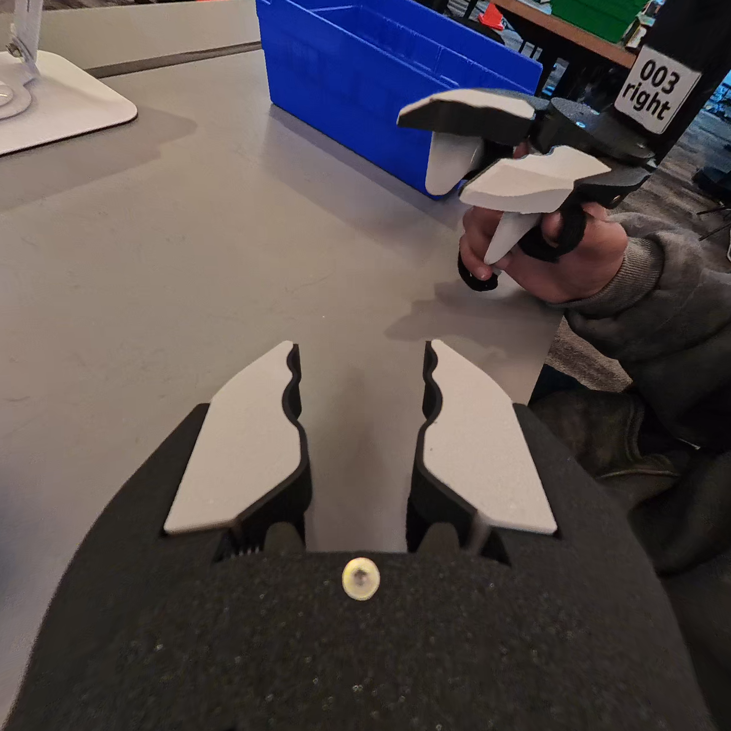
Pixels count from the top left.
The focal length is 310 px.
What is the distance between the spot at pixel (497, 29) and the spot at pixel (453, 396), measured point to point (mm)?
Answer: approx. 4576 mm
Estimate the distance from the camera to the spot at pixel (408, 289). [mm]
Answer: approx. 287 mm
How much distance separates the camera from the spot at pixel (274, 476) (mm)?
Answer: approx. 70 mm
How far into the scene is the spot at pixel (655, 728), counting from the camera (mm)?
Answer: approx. 36 mm
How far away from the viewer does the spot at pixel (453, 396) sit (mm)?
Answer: approx. 94 mm
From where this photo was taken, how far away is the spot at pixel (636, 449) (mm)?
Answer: approx. 314 mm
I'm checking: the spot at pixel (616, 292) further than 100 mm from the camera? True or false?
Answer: true
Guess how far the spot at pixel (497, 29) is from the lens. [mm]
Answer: approx. 3001 mm
